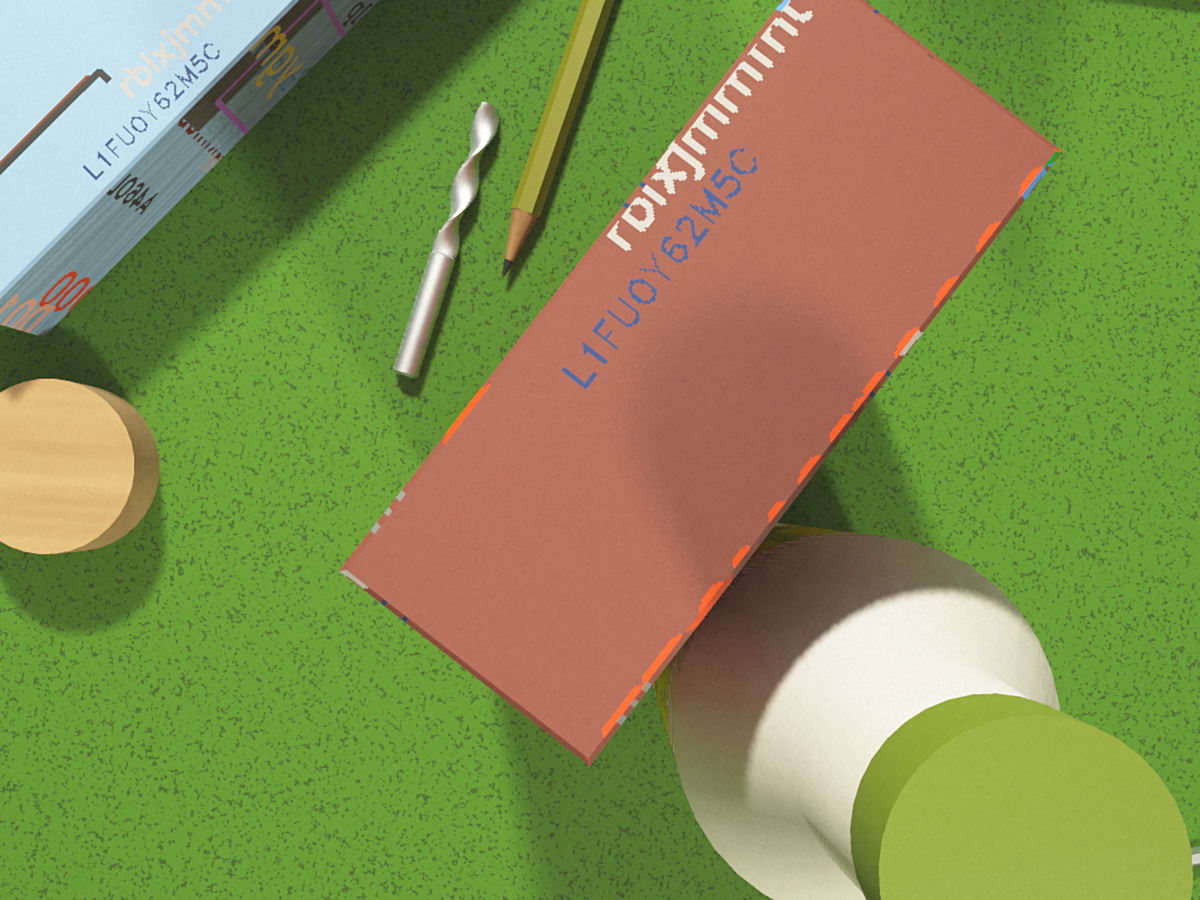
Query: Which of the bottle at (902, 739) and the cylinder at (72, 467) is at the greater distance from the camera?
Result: the cylinder
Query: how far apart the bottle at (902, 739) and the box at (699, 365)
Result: 5.9 cm
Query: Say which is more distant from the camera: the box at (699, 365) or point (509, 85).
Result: point (509, 85)
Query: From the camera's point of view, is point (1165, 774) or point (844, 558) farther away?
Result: point (1165, 774)
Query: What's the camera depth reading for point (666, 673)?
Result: 27.7 cm
